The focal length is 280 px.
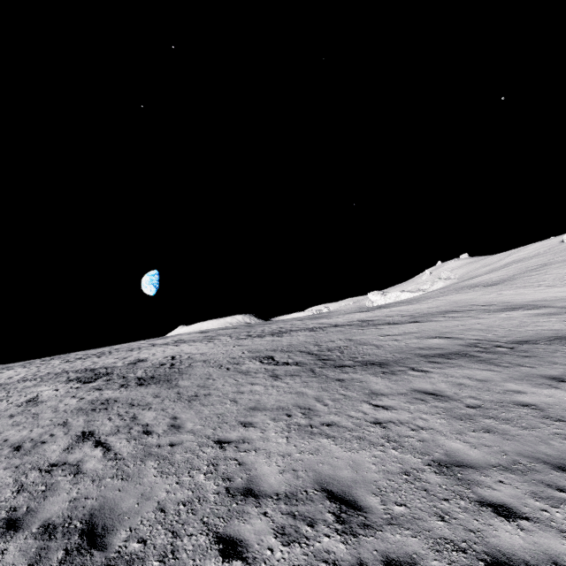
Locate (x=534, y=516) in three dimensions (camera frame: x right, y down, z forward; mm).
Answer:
(3723, 3448, 4188)

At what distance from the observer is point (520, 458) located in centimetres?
555

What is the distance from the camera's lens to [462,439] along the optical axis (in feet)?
20.9

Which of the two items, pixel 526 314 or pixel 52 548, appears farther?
pixel 526 314

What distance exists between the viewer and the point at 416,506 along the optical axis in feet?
15.0

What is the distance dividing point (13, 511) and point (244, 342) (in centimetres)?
2197

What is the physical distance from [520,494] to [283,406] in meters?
6.18

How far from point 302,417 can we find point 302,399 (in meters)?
1.55

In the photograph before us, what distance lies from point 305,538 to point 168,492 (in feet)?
9.60

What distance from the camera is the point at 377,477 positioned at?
5371 mm

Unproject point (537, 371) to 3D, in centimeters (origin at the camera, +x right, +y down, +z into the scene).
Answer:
(928, 324, 1033)

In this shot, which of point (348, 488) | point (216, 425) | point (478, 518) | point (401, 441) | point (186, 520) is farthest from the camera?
point (216, 425)

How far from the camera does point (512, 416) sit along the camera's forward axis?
726 cm

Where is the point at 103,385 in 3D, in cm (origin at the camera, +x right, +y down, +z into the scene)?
(-1025, 582, 1612)

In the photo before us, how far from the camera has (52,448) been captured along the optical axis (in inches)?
317

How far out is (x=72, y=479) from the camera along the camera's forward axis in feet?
20.7

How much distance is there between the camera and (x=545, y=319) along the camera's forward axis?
63.4 ft

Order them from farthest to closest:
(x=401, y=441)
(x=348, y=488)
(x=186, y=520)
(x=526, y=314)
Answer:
1. (x=526, y=314)
2. (x=401, y=441)
3. (x=348, y=488)
4. (x=186, y=520)

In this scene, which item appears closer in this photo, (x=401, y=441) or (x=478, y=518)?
(x=478, y=518)

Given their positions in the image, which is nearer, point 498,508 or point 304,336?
point 498,508

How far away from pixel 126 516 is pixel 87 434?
5139 millimetres

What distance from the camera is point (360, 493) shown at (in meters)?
4.98

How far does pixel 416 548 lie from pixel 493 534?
45.1 inches
